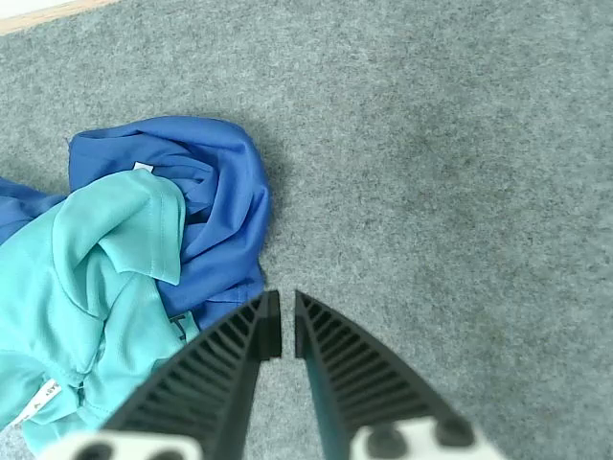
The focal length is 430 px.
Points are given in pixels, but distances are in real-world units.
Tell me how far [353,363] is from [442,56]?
0.274 metres

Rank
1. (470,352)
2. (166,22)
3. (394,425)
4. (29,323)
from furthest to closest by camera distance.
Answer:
(166,22)
(470,352)
(29,323)
(394,425)

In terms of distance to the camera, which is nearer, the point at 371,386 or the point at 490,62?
the point at 371,386

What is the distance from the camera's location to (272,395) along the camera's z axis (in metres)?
0.291

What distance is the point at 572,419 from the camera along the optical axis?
27.0 cm

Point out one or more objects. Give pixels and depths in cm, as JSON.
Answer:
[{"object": "blue shirt", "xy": [215, 201], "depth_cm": 27.6}, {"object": "teal shirt", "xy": [87, 288], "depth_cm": 23.7}]

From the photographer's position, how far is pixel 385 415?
8.1 cm

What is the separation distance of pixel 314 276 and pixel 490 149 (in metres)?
0.148

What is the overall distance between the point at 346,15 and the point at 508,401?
286mm

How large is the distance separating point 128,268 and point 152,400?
0.540ft

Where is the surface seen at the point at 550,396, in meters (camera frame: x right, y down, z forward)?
(0.154, 0.104, 0.273)

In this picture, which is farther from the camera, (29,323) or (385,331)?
(385,331)

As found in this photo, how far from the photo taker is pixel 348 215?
0.987 feet

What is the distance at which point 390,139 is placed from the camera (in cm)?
30.4

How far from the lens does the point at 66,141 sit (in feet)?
1.092

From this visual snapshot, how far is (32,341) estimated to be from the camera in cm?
23.7

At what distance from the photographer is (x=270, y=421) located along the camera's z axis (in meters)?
0.290

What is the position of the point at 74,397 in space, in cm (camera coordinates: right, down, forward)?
(-13.9, 10.0, 26.1)
